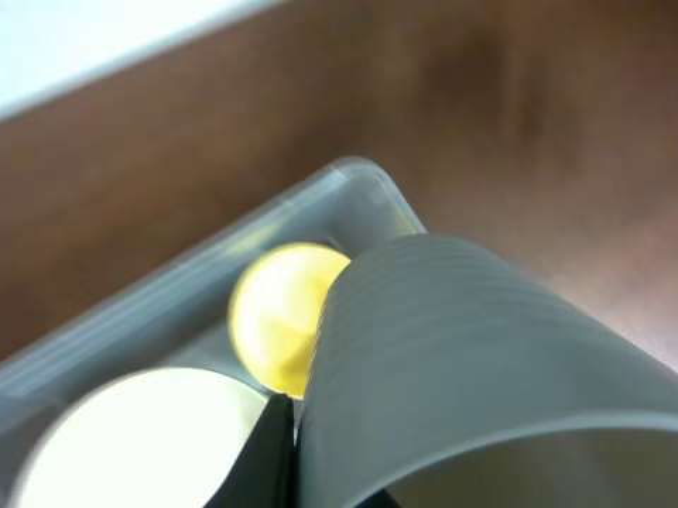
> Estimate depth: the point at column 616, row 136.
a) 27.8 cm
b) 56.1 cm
b
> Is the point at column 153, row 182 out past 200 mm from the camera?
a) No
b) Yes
b
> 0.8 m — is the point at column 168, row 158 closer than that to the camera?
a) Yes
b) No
a
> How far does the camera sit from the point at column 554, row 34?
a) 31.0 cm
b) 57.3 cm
b
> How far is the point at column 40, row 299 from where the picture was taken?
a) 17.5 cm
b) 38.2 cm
b
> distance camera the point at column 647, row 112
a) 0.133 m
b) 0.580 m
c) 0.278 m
b
